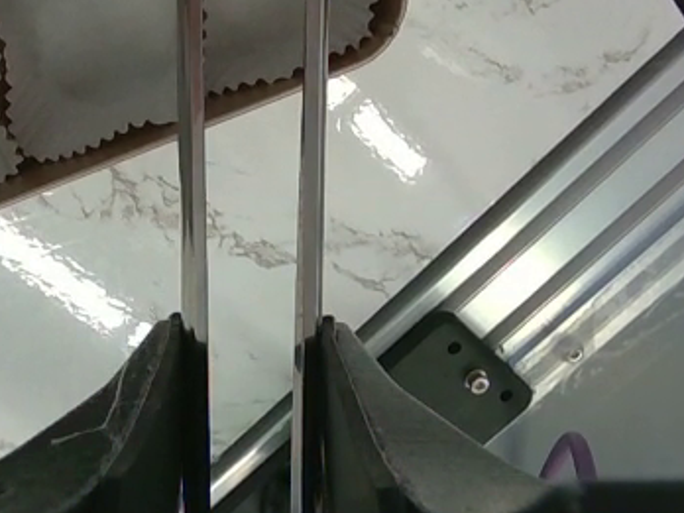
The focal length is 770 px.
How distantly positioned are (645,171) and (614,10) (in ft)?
0.237

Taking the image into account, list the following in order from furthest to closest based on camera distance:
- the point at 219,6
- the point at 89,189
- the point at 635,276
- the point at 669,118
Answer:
the point at 635,276 > the point at 669,118 > the point at 89,189 > the point at 219,6

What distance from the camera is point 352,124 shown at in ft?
0.963

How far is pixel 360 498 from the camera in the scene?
0.282ft

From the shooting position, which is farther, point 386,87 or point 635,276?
point 635,276

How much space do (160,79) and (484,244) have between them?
0.508 feet

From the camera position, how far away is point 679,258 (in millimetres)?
359

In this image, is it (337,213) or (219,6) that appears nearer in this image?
(219,6)

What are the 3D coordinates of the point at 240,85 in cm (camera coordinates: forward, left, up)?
(24.5, 3.3, 5.5)

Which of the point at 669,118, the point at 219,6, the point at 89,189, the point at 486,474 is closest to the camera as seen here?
the point at 486,474

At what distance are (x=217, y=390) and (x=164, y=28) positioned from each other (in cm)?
15.8

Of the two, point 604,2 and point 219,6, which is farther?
point 604,2

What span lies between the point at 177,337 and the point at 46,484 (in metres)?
0.060

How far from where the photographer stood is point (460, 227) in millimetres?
326

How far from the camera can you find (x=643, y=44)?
0.311 metres

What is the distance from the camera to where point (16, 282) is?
0.935 feet

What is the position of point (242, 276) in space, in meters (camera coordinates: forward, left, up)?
(0.310, 0.041, -0.008)

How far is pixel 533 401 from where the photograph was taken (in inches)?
14.81

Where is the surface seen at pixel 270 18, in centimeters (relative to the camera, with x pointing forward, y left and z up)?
(25.0, 2.4, 7.9)

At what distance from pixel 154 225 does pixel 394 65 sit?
0.109m

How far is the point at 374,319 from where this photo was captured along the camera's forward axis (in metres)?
0.336

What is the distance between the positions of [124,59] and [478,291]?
180mm

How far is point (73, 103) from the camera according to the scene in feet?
0.829
